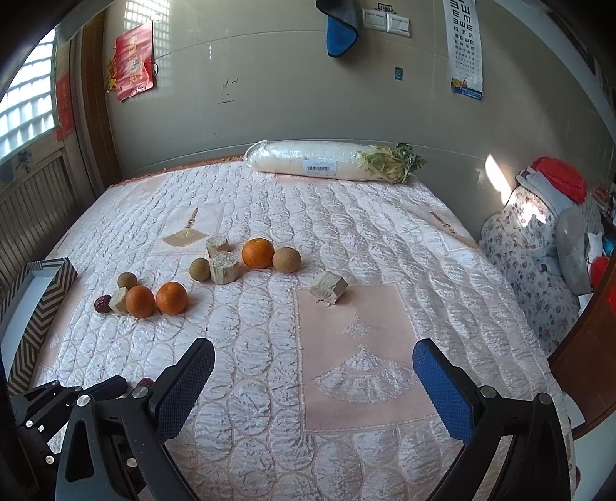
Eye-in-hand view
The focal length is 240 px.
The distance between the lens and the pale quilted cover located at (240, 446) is 4.9in.
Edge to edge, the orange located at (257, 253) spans 1.3in.
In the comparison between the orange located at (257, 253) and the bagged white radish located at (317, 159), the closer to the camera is the orange.
